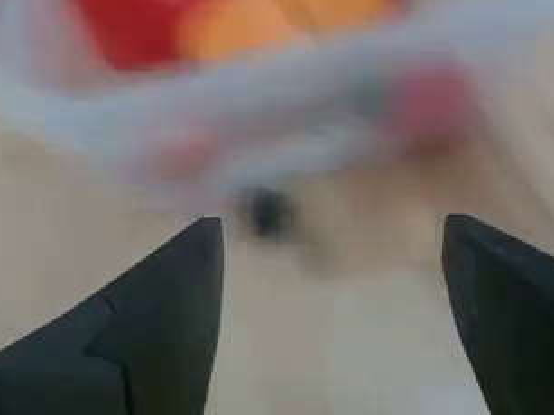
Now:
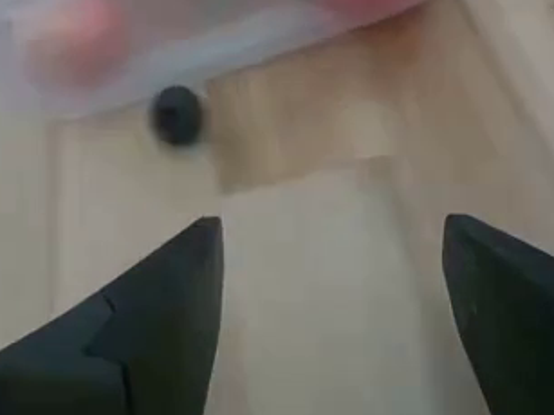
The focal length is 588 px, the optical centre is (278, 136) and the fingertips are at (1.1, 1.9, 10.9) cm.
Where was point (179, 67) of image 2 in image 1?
[263, 172]
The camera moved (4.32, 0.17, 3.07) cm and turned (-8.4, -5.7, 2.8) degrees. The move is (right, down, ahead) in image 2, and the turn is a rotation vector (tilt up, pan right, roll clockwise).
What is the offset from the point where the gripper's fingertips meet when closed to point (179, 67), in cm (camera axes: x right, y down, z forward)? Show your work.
Same point in image 1: (263, 172)
Lens distortion: small
Without the rotation = (263, 172) rotated by (8.4, 5.7, -2.8) degrees = (321, 85)
Parallax in x = 321 - 179 = 142 px
Pixels from centre = 321 - 278 = 43 px
Depth = (focal length · move right - pixels from centre · move ahead) / parallax = (588 · 4.32 - 43 · 3.07) / 142 = (2540.16 - 132.01) / 142 = 2408.15 / 142 = 17.0 cm
Right of the camera = (x - centre x) · depth / focal length = (179 - 278) · 17.0 / 588 = -2.9 cm
Down from the camera = (y - centre y) · depth / focal length = (67 - 136) · 17.0 / 588 = -2.0 cm
From the fingertips = (right, down, depth) - fingertips = (-2.9, -2.0, 17.0) - (1.1, 1.9, 10.9) = (-4.0, -3.9, 6.1) cm
If I closed now, would that point be between the fingertips? no
